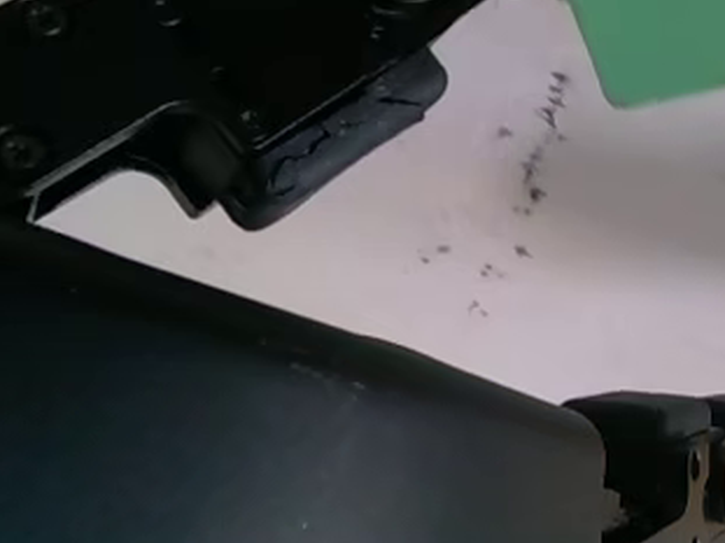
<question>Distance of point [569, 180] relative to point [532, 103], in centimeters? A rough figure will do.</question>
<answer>3</answer>
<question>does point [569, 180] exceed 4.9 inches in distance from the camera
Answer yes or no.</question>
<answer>Yes</answer>
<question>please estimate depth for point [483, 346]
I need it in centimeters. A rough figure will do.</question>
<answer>37</answer>
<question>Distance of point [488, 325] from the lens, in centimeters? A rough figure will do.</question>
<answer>36</answer>
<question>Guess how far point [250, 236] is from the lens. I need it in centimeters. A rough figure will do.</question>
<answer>36</answer>
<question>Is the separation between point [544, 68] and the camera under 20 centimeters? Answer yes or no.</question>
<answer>No</answer>
